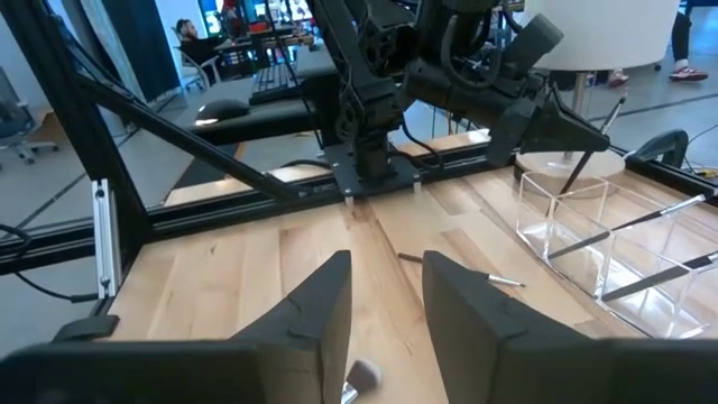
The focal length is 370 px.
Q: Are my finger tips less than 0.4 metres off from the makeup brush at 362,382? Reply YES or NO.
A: YES
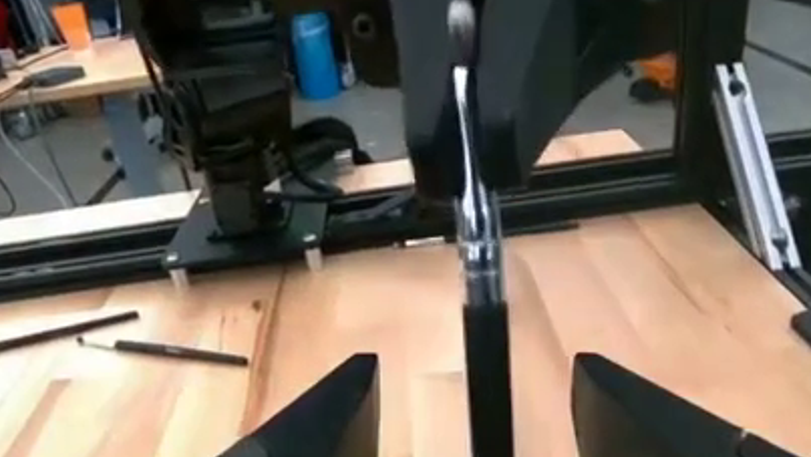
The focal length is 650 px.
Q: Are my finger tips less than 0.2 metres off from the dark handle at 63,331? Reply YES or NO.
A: NO
